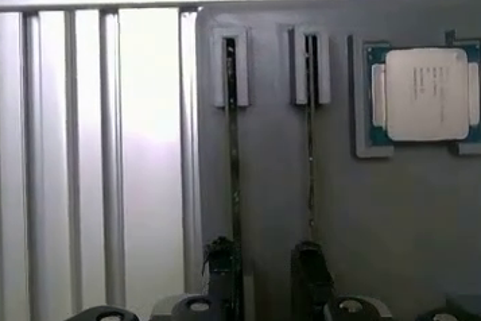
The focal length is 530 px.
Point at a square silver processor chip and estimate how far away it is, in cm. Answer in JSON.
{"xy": [425, 88], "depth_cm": 23.9}
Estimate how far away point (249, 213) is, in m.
0.253
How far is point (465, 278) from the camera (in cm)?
25.1
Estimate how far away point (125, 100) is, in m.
0.263
